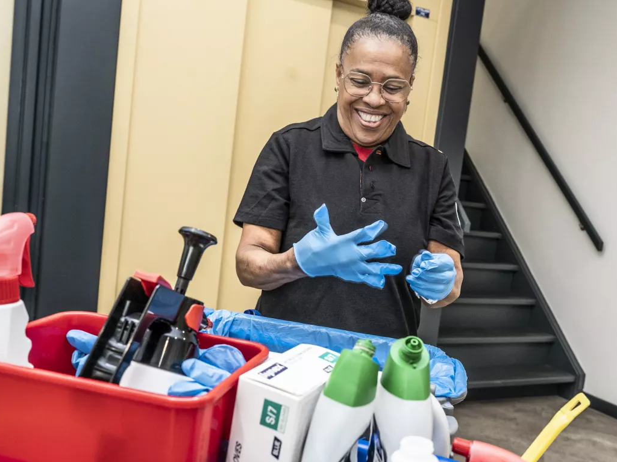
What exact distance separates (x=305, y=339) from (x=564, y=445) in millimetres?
2334

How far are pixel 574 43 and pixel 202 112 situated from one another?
2434 millimetres

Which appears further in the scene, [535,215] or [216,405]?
[535,215]

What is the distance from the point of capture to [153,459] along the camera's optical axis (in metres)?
0.46

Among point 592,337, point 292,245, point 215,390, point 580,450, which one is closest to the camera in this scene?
point 215,390

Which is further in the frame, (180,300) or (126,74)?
(126,74)

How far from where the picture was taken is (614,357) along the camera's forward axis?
9.74ft

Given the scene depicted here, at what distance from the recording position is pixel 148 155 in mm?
2137

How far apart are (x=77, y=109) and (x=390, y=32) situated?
4.42 ft

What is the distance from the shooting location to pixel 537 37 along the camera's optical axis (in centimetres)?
358

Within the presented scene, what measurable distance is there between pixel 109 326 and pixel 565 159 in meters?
3.37

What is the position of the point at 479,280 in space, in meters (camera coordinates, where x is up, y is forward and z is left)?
(-0.32, 3.53, -1.13)

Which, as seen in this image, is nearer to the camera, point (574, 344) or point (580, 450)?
point (580, 450)

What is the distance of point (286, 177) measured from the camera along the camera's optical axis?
1.15 meters

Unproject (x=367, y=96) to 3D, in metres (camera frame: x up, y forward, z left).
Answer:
(0.27, 1.09, -0.12)

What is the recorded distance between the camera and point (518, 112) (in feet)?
11.8

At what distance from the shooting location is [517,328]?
3427mm

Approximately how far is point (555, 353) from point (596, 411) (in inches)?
15.4

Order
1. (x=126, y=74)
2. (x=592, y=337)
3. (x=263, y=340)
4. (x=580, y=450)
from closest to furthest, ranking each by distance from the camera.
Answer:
(x=263, y=340)
(x=126, y=74)
(x=580, y=450)
(x=592, y=337)

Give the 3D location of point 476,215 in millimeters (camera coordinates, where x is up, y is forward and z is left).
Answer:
(113, 3965, -1246)

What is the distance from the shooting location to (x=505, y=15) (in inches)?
154

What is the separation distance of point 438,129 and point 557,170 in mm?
1099

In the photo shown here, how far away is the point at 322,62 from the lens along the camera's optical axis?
2415 millimetres
